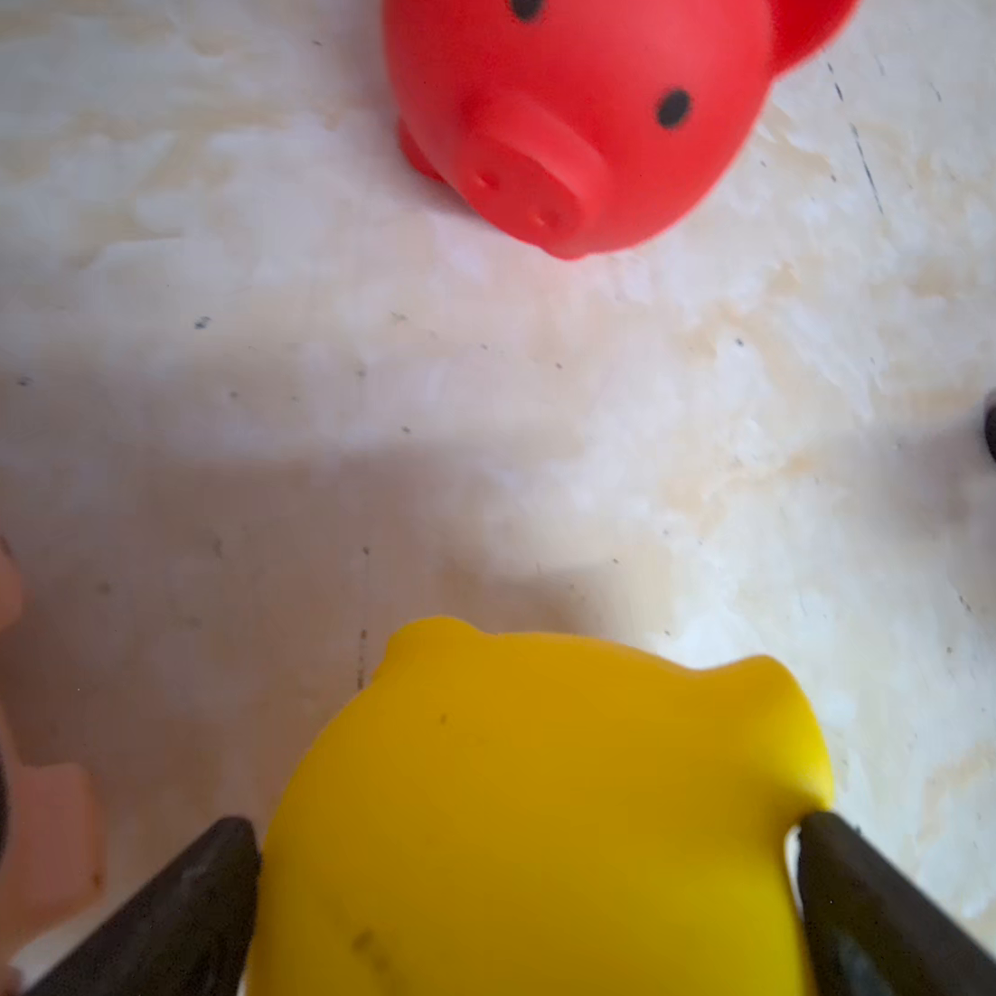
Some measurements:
sideways and up-down end effector shift to the red piggy bank ... Right: 1.3 cm and up: 10.3 cm
jaw tips to the red piggy bank forward along the approach axis ... 8.9 cm
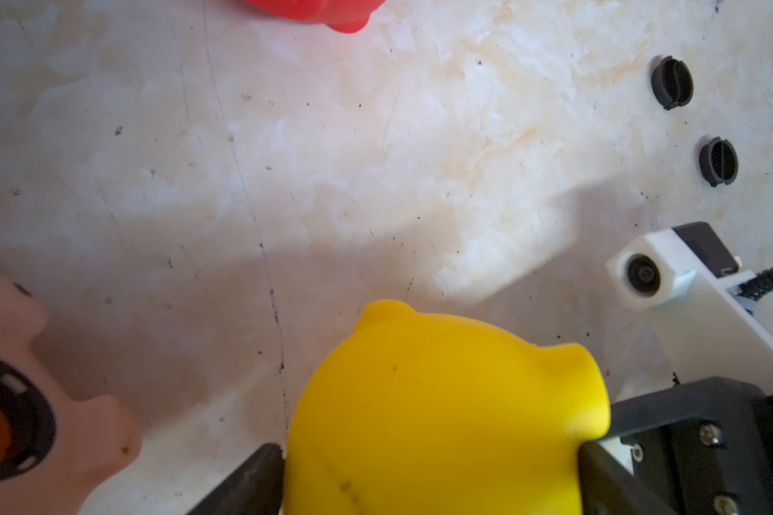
sideways and up-down end effector shift to the red piggy bank ... Left: 4.5 cm and up: 11.8 cm
jaw tips to the red piggy bank forward along the approach axis ... 9.5 cm
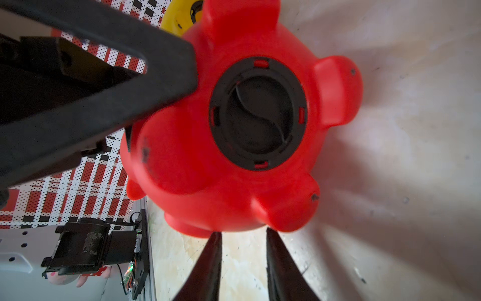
sideways and up-down end effector shift to the glossy red piggy bank ... Left: 0.9 cm and up: 5.5 cm
